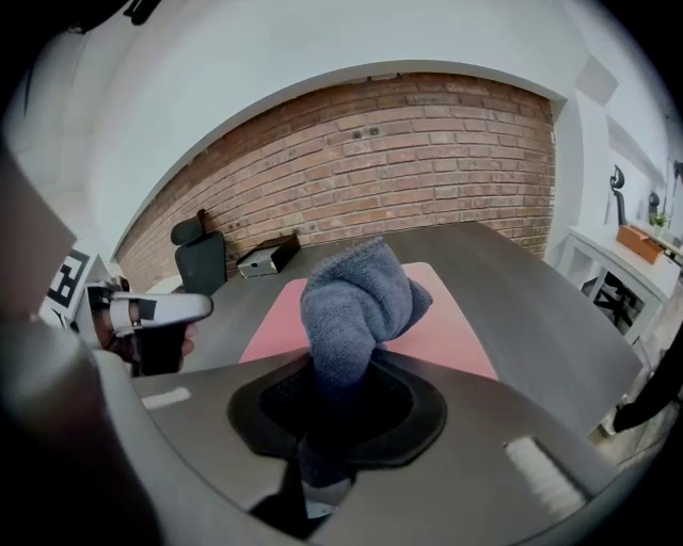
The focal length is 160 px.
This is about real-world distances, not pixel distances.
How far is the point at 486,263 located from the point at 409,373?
47.1 centimetres

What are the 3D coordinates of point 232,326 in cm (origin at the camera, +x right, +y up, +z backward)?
(-29.5, -15.6, -37.2)

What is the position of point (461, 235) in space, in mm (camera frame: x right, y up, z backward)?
(463, 131, -537)

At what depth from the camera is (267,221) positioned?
2.524 ft

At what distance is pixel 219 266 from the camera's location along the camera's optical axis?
0.756 meters

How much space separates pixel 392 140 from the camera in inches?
20.80

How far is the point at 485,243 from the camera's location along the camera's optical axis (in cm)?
44.3

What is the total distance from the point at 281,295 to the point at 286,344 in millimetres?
187

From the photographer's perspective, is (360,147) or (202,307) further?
(360,147)

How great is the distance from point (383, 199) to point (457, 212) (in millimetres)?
348

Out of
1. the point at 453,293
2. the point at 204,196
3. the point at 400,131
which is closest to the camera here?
the point at 453,293

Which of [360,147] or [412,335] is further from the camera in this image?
[360,147]

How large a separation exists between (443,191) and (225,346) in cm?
92.4

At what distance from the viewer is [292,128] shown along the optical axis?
21.34 inches

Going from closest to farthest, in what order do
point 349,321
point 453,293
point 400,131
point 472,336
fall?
point 349,321, point 472,336, point 453,293, point 400,131

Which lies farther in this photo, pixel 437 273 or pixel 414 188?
pixel 414 188

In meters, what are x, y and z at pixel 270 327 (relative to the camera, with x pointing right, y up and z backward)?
(-0.165, -0.137, -0.344)

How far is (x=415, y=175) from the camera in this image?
0.583 meters

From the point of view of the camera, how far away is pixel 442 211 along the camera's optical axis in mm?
635

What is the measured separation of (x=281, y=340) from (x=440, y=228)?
0.720m

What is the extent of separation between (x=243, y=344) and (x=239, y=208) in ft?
2.423

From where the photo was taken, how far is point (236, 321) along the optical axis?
0.388 metres

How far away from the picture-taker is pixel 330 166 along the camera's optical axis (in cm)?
61.3
